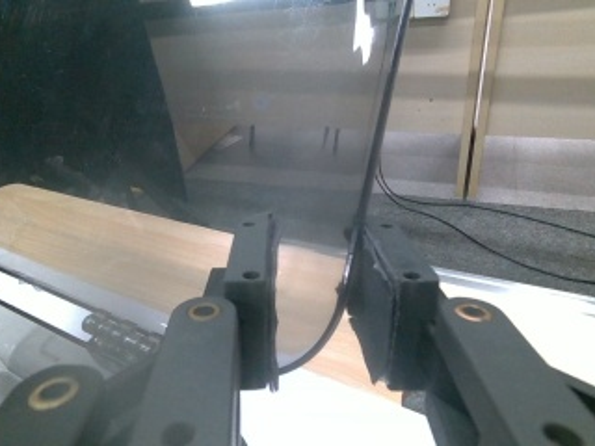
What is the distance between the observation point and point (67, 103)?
0.190m

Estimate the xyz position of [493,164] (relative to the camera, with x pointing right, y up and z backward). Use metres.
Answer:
(0.654, 0.196, -1.377)

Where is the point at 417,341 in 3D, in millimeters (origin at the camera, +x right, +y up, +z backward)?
(23, -22, -77)

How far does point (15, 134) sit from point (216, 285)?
0.598 ft

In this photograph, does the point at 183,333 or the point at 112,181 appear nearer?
the point at 183,333

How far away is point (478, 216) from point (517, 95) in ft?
1.241

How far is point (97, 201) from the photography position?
0.610ft

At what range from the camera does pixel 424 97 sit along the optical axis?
1.201 meters

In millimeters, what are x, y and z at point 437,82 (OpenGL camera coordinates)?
(397, 399, -1161)

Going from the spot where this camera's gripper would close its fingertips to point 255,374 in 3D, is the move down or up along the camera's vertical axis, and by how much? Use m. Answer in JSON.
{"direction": "down", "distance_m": 0.023}

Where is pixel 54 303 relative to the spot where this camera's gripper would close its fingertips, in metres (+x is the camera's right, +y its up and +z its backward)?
(-0.082, -0.020, -0.014)

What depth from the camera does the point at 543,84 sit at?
1082 millimetres

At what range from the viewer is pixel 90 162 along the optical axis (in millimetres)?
187

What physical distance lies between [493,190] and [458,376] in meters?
1.503

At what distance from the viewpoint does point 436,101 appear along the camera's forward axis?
119.9cm

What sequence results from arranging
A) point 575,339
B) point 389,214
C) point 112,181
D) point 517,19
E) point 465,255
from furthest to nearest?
1. point 389,214
2. point 465,255
3. point 517,19
4. point 575,339
5. point 112,181

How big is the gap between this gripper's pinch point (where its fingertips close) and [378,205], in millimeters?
1341

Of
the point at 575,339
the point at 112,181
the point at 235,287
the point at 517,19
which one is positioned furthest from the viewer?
the point at 517,19

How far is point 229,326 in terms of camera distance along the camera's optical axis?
66mm

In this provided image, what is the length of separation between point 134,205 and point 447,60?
3.731 feet

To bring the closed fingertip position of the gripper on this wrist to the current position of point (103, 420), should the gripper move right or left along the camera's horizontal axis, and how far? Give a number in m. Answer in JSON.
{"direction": "left", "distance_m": 0.030}

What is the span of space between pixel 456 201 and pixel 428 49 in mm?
514

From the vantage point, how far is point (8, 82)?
196 millimetres

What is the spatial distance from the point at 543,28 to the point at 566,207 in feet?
1.847

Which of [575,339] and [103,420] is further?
[575,339]

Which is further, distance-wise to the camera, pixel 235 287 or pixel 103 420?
pixel 235 287

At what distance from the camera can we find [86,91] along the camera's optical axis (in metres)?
0.189
